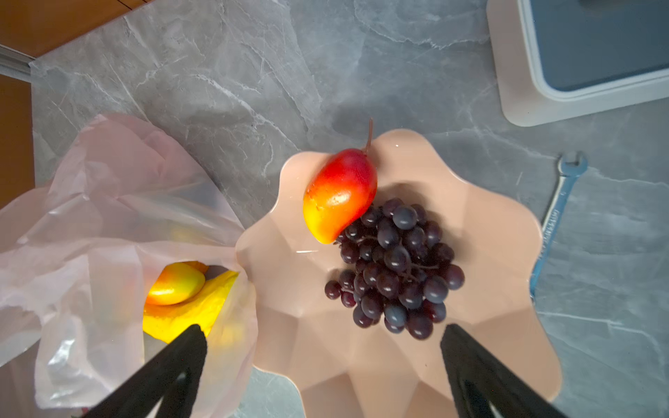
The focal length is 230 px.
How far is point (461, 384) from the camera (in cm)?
8.2
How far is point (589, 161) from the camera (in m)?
0.191
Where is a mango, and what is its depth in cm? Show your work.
Location: (340, 195)
Edge pixels: (326, 161), (368, 206)
Span in the image = sqrt((368 - 326)^2 + (206 - 161)^2) = 62 px
Real span: about 4.8 cm
Depth = focal length * real span / span in the image = 230 * 4.8 / 62 = 17.8 cm
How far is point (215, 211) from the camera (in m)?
0.280
